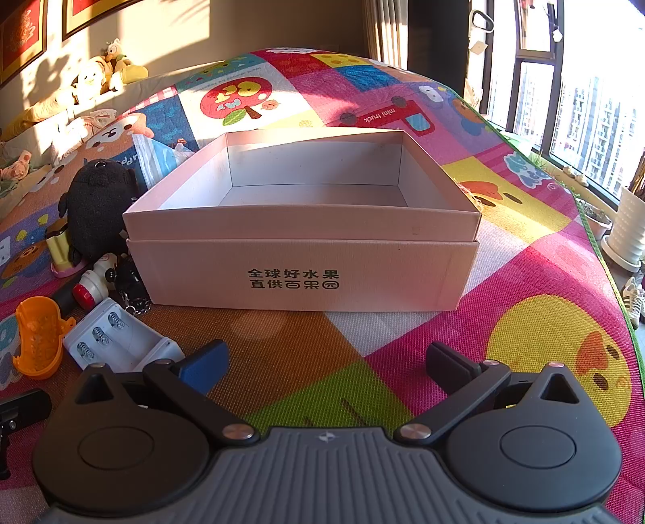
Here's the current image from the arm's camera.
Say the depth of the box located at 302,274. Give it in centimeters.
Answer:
Approx. 15.7 cm.
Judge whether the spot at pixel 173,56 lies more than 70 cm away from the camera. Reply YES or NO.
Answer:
YES.
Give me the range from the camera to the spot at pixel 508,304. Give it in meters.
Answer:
Approx. 0.174 m.
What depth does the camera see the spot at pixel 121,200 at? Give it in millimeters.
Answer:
Approx. 191 mm.
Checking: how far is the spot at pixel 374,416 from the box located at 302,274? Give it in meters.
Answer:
Approx. 0.079 m.
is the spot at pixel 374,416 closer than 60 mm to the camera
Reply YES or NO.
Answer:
NO.
